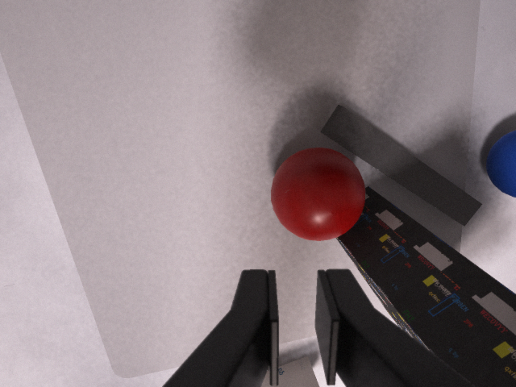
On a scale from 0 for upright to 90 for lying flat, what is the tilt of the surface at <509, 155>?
14°
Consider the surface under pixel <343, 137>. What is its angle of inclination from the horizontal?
0°
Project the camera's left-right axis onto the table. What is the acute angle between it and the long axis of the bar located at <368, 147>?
33°
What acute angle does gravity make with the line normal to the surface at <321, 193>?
24°
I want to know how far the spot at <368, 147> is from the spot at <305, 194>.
8 cm
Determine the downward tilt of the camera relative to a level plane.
68°
